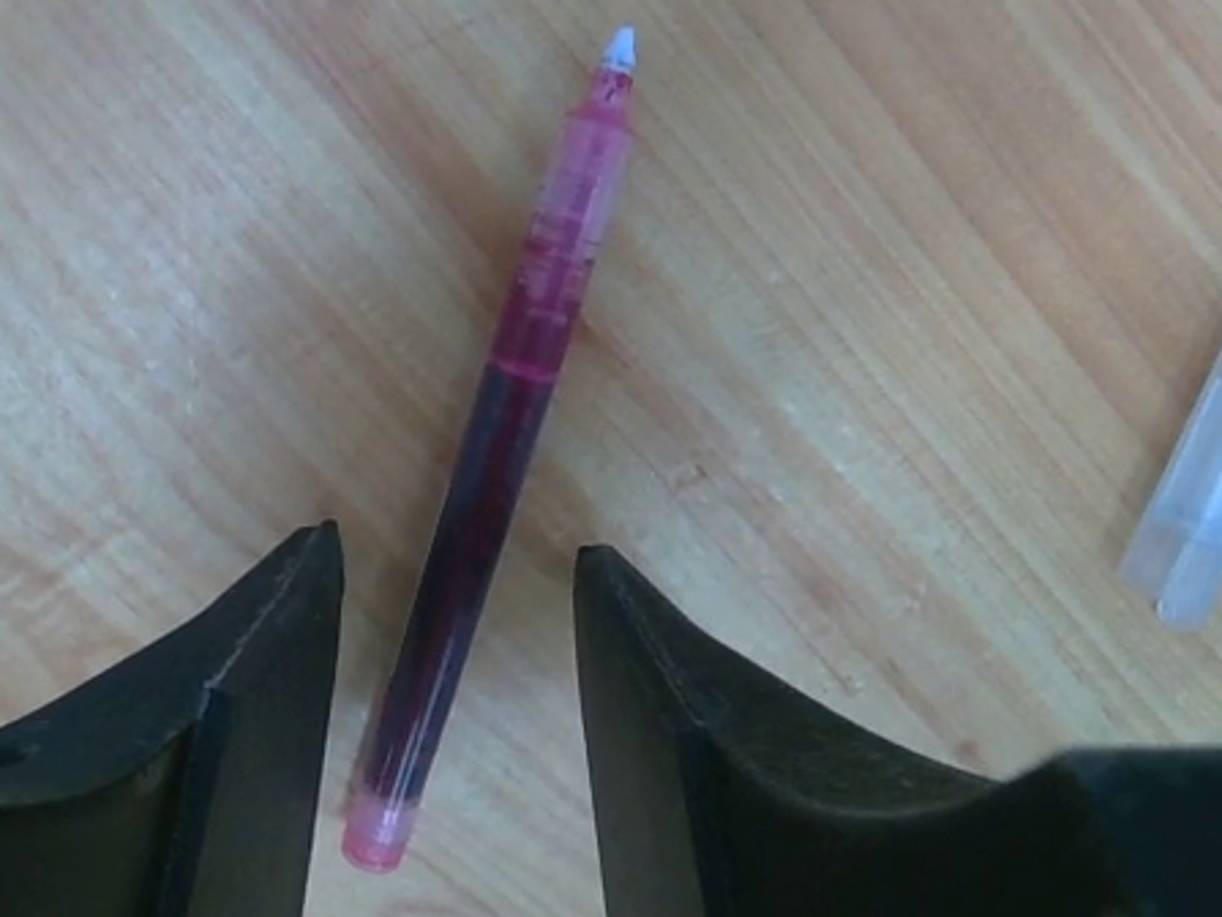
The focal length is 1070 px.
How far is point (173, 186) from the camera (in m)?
0.139
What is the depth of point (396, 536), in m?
0.151
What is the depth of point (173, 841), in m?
0.069
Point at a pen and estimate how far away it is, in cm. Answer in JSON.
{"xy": [576, 203], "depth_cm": 13.3}
